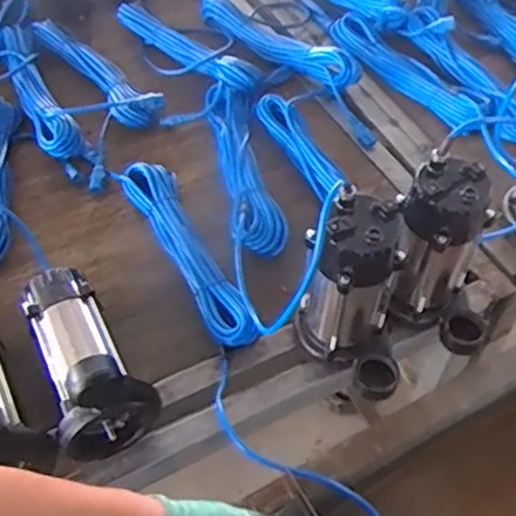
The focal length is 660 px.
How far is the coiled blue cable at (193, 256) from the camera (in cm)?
96.4
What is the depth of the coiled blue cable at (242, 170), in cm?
106.3
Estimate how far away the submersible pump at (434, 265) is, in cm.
82.8
